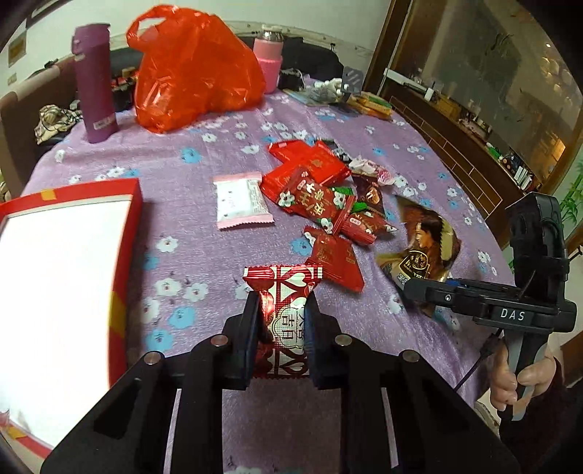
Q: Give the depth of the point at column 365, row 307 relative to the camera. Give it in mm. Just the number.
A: 183
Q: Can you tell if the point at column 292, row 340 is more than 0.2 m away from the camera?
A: no
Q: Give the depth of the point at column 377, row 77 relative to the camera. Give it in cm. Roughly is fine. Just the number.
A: 127
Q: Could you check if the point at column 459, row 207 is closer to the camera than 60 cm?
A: yes
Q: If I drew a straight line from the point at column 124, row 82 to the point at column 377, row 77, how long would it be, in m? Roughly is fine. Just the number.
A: 1.69
